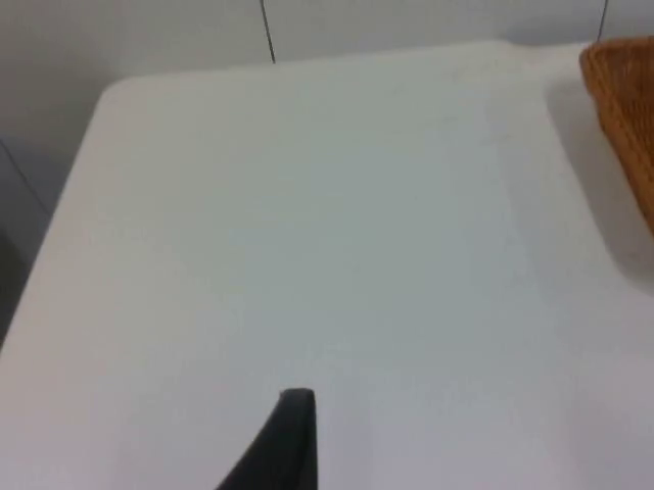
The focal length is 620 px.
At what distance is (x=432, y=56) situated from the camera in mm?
775

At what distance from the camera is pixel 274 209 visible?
24.04 inches

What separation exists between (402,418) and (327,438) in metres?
0.06

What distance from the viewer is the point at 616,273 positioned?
1.695 ft

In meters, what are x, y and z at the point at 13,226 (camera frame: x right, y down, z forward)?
(-0.496, -0.047, 0.989)

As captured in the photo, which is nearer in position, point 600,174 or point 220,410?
point 220,410

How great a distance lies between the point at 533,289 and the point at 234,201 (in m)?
0.30

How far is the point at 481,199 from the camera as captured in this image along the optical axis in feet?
1.94

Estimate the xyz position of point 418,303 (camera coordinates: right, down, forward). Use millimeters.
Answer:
(72, 39, 515)

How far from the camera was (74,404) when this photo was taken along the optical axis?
0.48 m

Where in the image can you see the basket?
[622, 112]

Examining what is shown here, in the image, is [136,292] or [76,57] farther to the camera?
[76,57]

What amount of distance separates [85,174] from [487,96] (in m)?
0.45

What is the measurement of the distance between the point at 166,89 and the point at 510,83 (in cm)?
41.5

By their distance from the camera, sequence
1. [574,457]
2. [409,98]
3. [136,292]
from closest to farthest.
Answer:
[574,457] → [136,292] → [409,98]

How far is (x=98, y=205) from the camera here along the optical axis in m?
0.64

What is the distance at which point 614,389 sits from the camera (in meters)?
0.45

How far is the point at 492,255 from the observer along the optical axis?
0.54m
